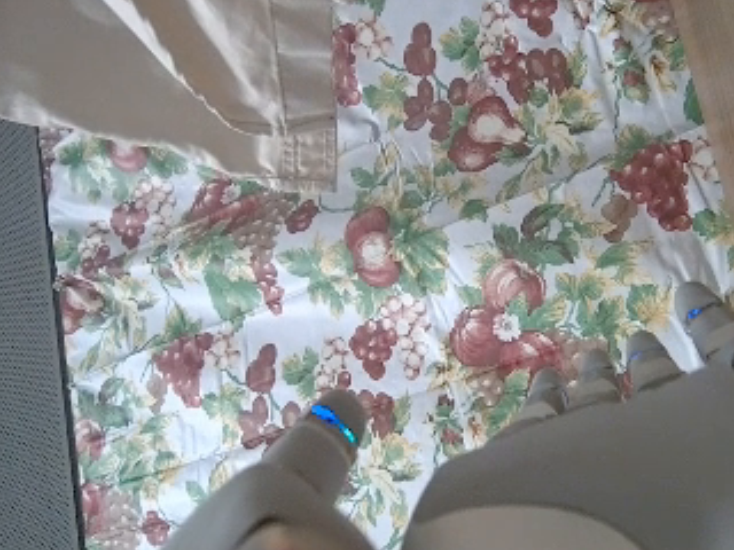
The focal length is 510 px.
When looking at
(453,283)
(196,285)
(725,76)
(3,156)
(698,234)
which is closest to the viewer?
(725,76)

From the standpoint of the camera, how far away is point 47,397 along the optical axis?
115.6 cm

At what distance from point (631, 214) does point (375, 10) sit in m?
0.38

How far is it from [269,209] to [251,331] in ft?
0.46

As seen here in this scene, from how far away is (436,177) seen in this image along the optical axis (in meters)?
0.58

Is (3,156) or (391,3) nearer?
(391,3)

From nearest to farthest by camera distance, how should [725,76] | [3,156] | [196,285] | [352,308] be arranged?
[725,76], [352,308], [196,285], [3,156]

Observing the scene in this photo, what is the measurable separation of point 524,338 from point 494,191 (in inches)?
5.90

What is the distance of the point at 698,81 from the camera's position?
0.43 m

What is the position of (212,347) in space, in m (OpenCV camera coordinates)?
(-0.183, 0.084, 0.692)

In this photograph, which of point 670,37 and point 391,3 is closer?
point 670,37

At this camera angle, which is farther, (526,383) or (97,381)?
(97,381)

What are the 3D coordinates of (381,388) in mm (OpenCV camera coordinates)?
(22, 119, 584)

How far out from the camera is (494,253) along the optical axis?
51.6cm

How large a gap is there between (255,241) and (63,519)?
771mm

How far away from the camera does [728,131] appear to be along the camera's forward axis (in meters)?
0.38

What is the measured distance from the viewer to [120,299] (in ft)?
2.51

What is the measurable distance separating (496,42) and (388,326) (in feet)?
1.07

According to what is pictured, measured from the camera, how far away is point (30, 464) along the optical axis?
1.10 m

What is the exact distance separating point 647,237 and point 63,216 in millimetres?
778

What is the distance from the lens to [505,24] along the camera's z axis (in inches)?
22.19

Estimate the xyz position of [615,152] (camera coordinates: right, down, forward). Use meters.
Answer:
(0.262, -0.120, 0.494)

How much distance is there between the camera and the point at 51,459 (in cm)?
112.3
